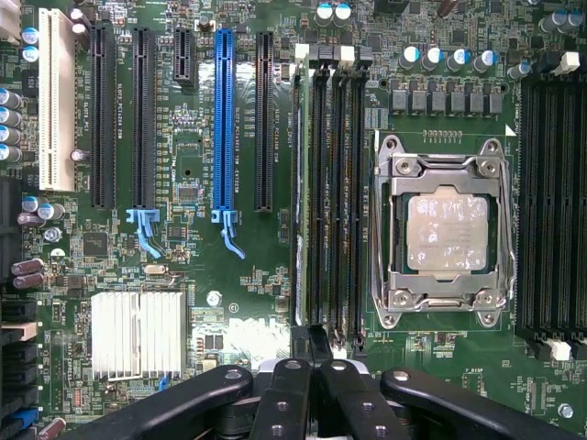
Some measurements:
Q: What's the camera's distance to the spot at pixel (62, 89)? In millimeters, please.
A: 175 mm
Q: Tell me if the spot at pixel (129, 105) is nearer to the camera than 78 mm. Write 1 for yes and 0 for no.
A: 0
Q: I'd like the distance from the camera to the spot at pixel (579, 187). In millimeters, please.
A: 196 mm
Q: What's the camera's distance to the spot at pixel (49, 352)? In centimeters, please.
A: 18.6 cm
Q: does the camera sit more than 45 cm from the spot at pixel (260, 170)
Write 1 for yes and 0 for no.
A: 0
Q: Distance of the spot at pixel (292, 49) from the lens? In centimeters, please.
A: 19.0 cm
